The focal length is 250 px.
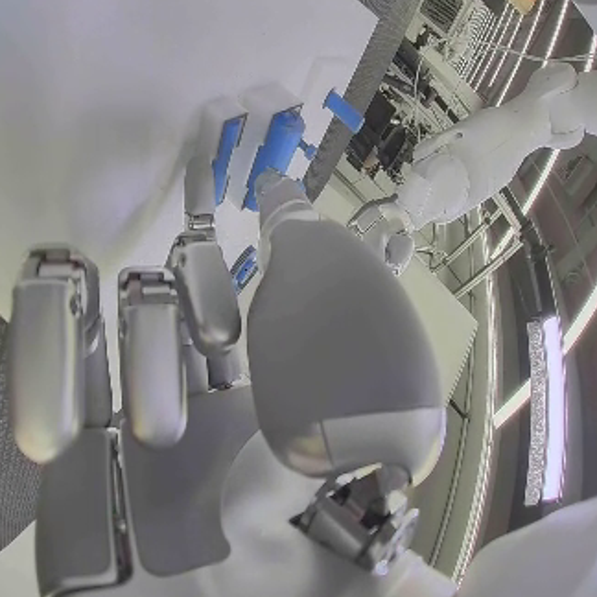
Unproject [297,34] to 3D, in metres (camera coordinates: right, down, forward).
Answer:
(0.006, -0.126, 0.114)

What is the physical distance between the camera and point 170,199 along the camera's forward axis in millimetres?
114

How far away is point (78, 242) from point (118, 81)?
5.7 centimetres

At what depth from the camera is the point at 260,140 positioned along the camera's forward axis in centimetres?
13.0

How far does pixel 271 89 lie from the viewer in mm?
127

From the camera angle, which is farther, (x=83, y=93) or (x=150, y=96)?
(x=150, y=96)

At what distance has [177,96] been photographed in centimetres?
7.5

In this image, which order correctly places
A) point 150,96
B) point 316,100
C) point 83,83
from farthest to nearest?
point 316,100 > point 150,96 > point 83,83

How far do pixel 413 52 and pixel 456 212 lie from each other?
1.614ft

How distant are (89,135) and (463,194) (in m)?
0.422

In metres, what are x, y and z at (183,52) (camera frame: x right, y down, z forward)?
(-0.039, -0.071, 0.063)

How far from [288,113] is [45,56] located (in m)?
0.126

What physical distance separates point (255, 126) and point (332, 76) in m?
0.143

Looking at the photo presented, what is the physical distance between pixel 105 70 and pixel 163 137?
3.9 cm

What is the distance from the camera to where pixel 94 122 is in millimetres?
51

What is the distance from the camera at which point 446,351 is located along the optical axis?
3.858 ft

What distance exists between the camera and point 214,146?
0.340ft

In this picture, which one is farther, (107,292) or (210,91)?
(107,292)

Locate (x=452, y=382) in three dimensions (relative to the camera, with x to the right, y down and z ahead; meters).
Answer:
(0.809, 0.372, 1.189)

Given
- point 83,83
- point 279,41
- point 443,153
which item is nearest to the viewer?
point 83,83

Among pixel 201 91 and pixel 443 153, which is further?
pixel 443 153

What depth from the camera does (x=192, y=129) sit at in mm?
96

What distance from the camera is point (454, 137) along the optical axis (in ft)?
1.064
